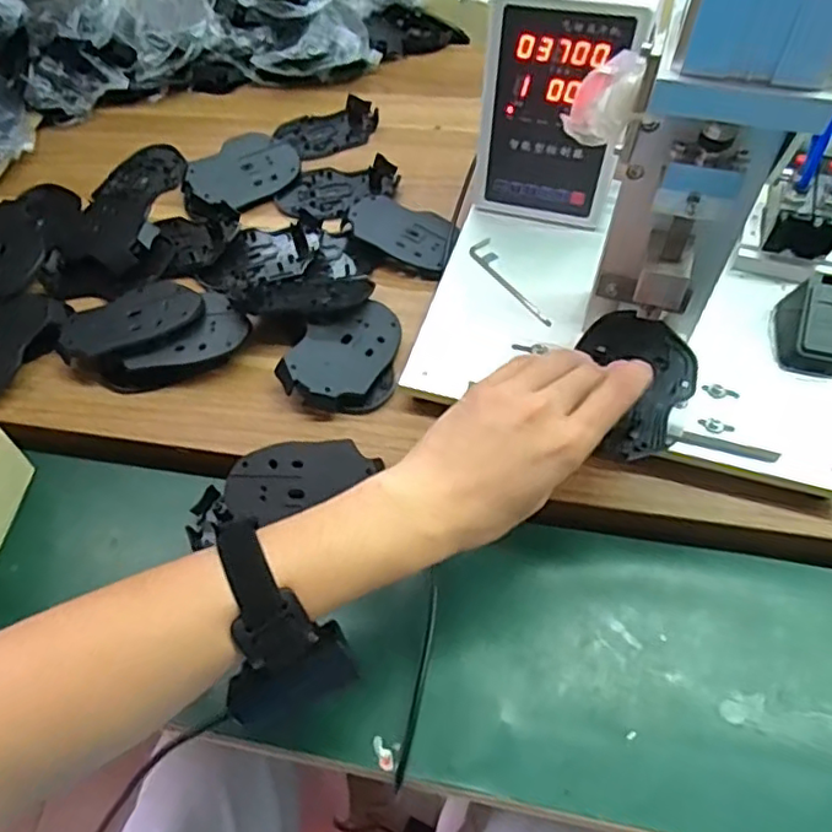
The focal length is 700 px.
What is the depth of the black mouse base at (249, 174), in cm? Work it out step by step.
Endpoints: (186, 204), (297, 151)
Real size ≈ 11.9 cm
Size in pixels = √((297 - 186)² + (204 - 151)²) = 123 px
Depth = focal length · real size / size in pixels = 700 · 11.9 / 123 = 67.7 cm
